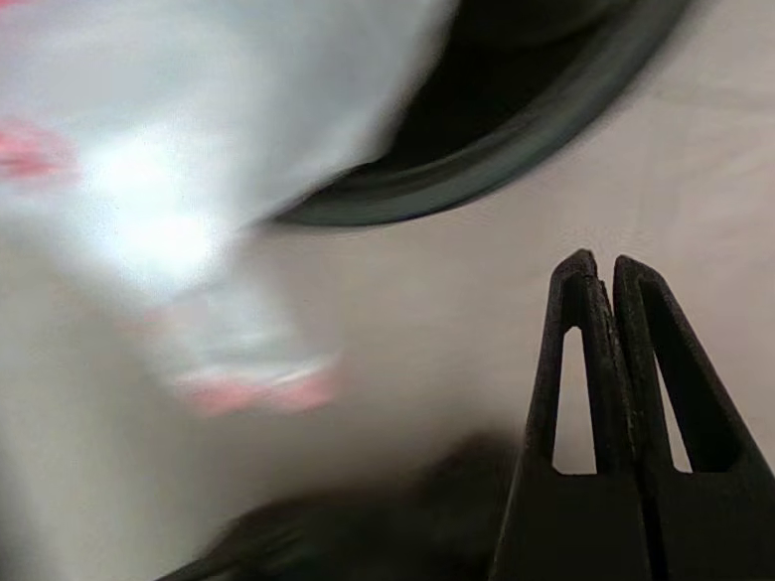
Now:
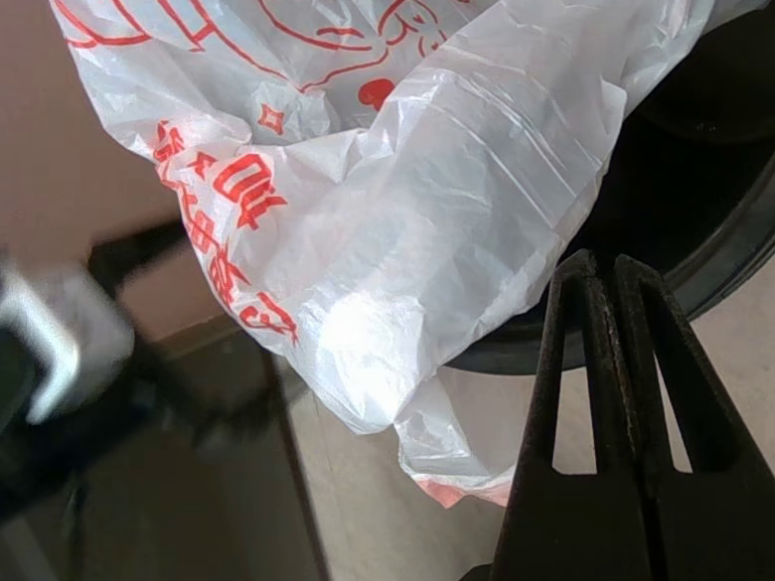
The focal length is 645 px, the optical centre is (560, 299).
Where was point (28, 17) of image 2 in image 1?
out of view
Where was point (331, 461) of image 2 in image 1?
[24, 429]
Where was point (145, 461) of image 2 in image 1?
out of view
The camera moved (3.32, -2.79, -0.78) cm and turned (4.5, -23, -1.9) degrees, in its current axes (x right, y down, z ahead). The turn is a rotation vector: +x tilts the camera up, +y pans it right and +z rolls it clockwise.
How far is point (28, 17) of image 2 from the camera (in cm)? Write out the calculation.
Same point in image 1: out of view, so can't triangulate
Depth ≈ 50.9 cm
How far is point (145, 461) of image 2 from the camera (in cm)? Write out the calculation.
Same point in image 1: out of view, so can't triangulate
Depth ≈ 71.1 cm
